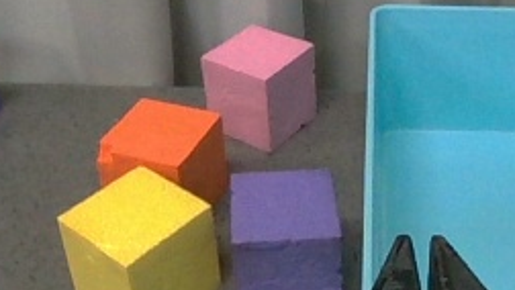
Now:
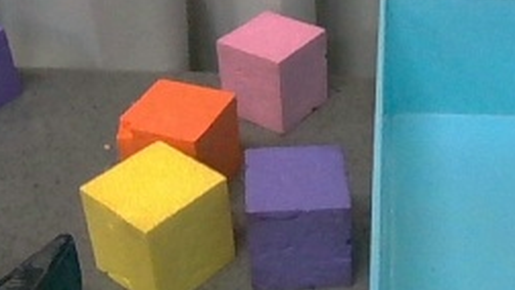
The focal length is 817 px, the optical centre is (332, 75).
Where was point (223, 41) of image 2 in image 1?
[208, 58]
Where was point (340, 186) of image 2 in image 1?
[329, 214]
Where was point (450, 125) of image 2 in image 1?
[443, 142]
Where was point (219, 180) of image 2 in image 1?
[204, 208]
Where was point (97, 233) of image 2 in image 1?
[76, 265]
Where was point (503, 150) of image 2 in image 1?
[498, 168]
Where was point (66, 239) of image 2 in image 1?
on the gripper
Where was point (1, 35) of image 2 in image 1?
out of view
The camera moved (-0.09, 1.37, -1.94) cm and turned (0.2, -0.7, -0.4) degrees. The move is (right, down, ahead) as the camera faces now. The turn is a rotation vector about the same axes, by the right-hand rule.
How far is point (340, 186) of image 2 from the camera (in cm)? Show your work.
Match in image 1: (329, 214)
Lens distortion: small
Corrected for the turn = (329, 214) rotated by (-0.2, 0.7, 0.4) degrees = (338, 217)
Parallax in y = 217 - 186 = 31 px
Pixels from centre = 217 - 75 = 142 px
Depth = (focal length × move down - pixels from centre × move ahead) / parallax = (817 × 1.37 - 142 × (-1.94)) / 31 = (1119.29 - (-275.48)) / 31 = 1394.77 / 31 = 45.0 cm
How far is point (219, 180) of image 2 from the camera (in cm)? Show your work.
Match in image 1: (204, 208)
Lens distortion: small
Corrected for the turn = (204, 208) rotated by (-0.2, 0.7, 0.4) degrees = (213, 210)
Parallax in y = 210 - 180 = 30 px
Pixels from centre = 210 - 75 = 135 px
Depth = (focal length × move down - pixels from centre × move ahead) / parallax = (817 × 1.37 - 135 × (-1.94)) / 30 = (1119.29 - (-261.9)) / 30 = 1381.19 / 30 = 46.0 cm
